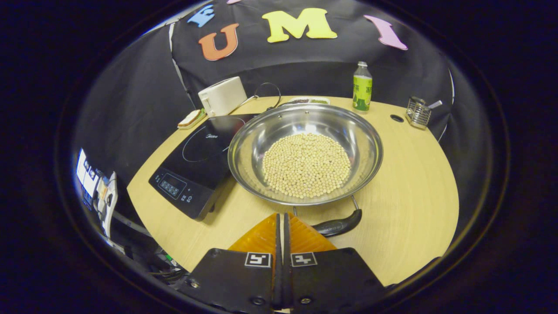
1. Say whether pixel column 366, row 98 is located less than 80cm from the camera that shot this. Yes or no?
Yes.
